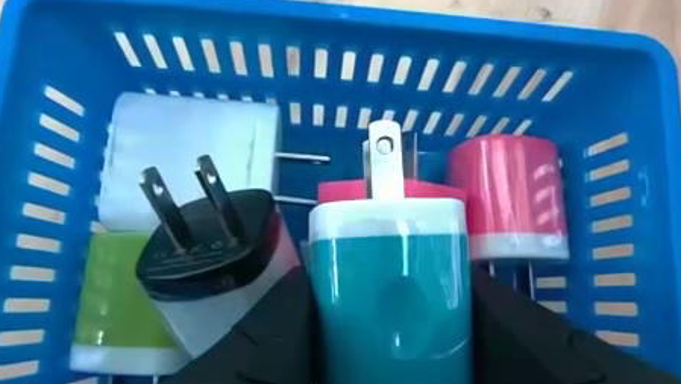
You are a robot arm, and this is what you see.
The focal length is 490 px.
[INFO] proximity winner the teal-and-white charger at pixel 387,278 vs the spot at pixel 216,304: teal-and-white charger at pixel 387,278
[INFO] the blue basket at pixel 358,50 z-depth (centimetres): 11.7
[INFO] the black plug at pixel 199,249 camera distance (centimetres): 10.4
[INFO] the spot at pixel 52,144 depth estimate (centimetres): 11.3
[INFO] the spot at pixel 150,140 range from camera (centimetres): 12.8
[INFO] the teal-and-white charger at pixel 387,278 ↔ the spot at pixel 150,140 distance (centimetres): 7.9
